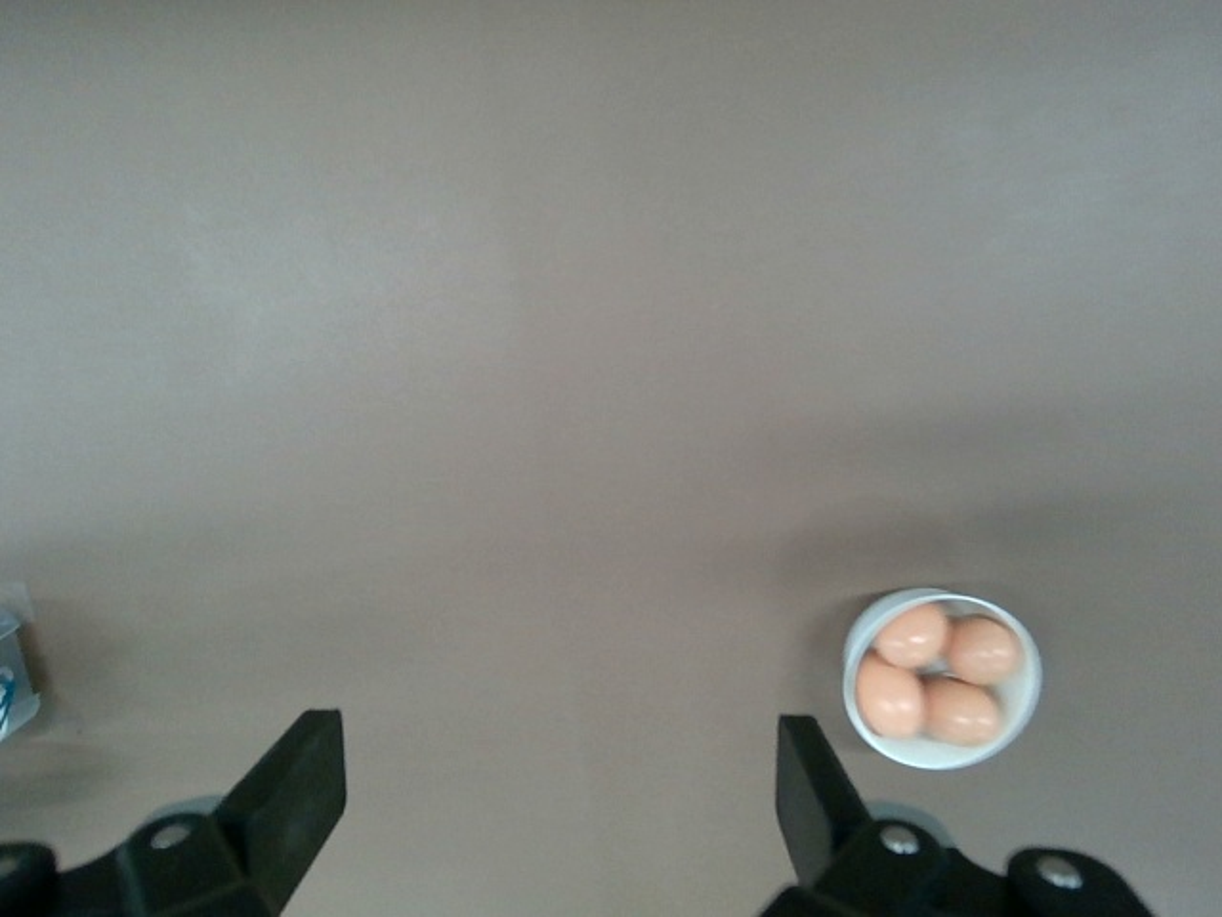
> Can the hand, opened 300 millimetres, get around the bowl? Yes or no?
yes
> How far does the camera sit from the bowl? Roughly is fine. Say it as you would aloud.
four hundred sixty-one millimetres
> Do you know how wide the orange-brown egg at x=961, y=711 is? Roughly is fine. Say it as you would aloud.
forty-five millimetres
